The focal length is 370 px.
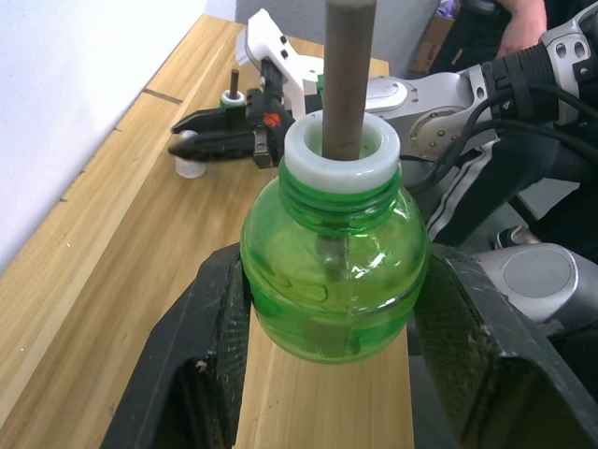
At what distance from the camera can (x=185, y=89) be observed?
0.427 metres

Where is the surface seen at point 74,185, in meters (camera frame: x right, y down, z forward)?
(-0.187, -0.031, 0.314)

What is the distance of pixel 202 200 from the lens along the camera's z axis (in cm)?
33.1

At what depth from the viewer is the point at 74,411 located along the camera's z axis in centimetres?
21.9

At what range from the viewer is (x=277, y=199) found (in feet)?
0.247

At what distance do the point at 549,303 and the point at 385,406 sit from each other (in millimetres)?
162

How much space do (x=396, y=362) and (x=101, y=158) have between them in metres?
0.306

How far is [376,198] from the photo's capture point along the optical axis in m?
0.065

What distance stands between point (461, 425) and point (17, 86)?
0.290 meters

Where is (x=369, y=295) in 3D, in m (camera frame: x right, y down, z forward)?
(0.015, 0.015, 0.074)

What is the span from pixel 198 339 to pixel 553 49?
283 mm

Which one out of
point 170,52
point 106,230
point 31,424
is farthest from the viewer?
point 170,52

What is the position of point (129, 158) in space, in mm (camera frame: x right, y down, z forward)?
(-154, -59, 346)

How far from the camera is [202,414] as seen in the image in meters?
0.062

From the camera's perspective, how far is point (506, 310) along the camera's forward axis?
2.53 inches

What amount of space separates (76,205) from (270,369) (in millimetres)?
206

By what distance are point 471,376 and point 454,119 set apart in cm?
23.1

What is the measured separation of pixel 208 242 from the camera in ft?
0.998

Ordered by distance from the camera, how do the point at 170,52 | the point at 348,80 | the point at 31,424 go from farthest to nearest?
the point at 170,52, the point at 31,424, the point at 348,80

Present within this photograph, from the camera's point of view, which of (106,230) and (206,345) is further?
(106,230)

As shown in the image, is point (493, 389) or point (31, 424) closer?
point (493, 389)

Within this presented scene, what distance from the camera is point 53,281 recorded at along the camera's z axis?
26.3 centimetres

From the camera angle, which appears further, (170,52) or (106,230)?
(170,52)
